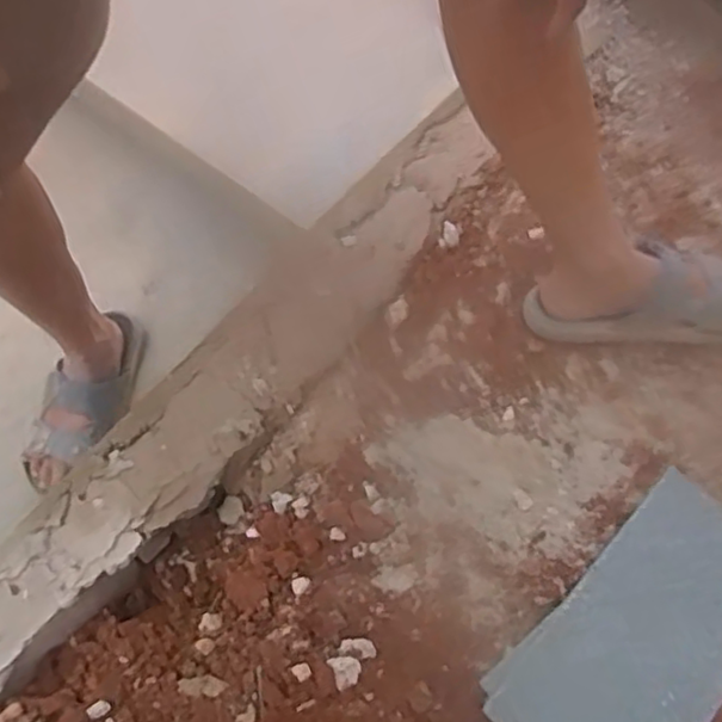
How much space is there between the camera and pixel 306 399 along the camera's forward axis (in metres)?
0.829

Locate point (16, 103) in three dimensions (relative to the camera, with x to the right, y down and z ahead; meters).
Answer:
(-0.247, -0.185, 0.578)

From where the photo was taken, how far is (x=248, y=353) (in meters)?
0.835

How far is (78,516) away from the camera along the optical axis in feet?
2.498

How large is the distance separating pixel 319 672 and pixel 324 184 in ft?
2.040

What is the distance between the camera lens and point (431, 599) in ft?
2.430

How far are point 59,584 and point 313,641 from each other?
24.2cm

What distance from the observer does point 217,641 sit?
744 mm

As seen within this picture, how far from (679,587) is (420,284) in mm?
420

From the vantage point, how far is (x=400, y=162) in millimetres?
953

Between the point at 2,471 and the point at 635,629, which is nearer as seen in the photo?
the point at 635,629

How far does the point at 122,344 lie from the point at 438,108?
507 mm

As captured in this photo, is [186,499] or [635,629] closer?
[635,629]

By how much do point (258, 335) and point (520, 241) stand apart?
0.332 m

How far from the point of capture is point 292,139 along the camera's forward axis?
1.049 meters

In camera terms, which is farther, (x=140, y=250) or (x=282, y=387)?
(x=140, y=250)

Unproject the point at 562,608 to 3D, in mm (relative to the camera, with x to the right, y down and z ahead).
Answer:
(181, 222, 692)

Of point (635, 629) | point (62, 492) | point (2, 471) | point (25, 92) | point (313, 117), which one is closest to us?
point (25, 92)

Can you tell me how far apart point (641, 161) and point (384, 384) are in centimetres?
45.7

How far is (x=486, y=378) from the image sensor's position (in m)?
0.845

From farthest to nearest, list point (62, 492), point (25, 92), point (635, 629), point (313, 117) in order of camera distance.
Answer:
point (313, 117)
point (62, 492)
point (635, 629)
point (25, 92)

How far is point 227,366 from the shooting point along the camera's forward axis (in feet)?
2.711

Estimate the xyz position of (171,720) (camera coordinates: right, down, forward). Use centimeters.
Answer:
(-16.8, 32.0, 69.7)
